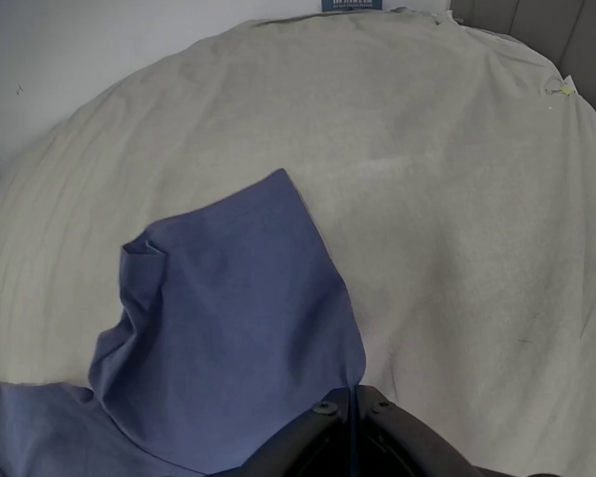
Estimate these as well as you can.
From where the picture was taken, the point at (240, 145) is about 234 millimeters away.
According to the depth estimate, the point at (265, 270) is 162 millimeters from the camera.
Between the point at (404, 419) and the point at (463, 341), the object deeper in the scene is the point at (463, 341).
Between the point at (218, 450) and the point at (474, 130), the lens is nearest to the point at (218, 450).
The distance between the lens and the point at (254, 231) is 178 millimeters.
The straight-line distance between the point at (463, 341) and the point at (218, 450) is 155 millimeters.
